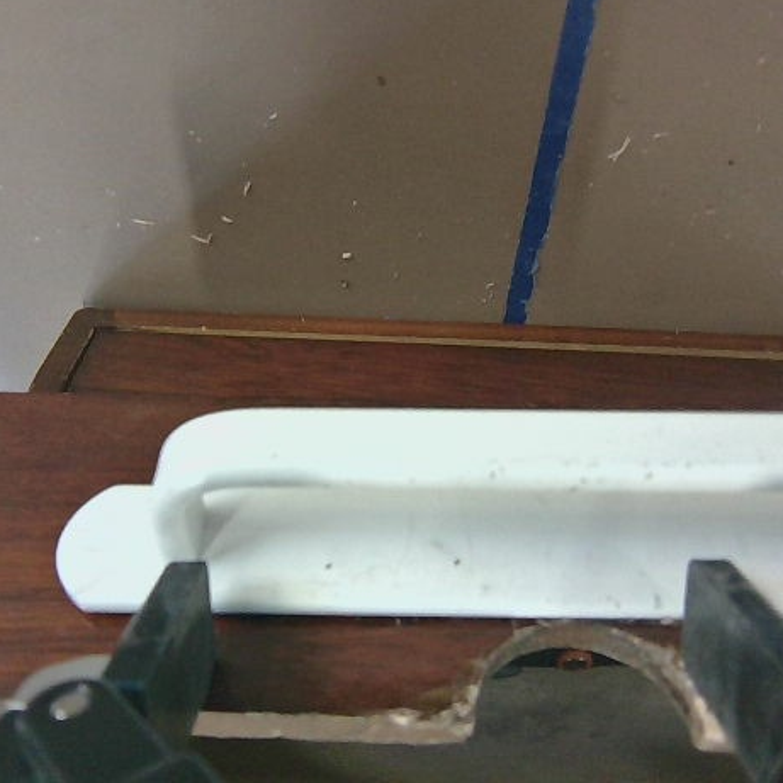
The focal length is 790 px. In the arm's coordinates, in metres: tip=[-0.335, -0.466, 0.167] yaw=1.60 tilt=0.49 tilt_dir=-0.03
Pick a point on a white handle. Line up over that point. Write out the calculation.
White handle: pixel (513, 454)
Spot straight below the gripper: (444, 514)
Gap right in the image ≈ 0.013 m
Gap up in the image ≈ 0.025 m
Image right, in the arm's axes = (cos(yaw), sin(yaw)) = (cos(1.60), sin(1.60)) = (-0.029, 1.000)
Image up, in the arm's axes = (-sin(yaw), cos(yaw)) = (-1.000, -0.029)
Move = gap right × image right + gap up × image up = 0.013 × (-0.029, 1.000) + 0.025 × (-1.000, -0.029) = (-0.025, 0.012) m
Target = tip + move = (-0.335, -0.466) + (-0.025, 0.012) = (-0.360, -0.454) m
Distance to move = √((-0.025)² + 0.012²) = 0.028 m
Already lined up (within 0.02 m)? 0.028 ≥ 0.02, so no
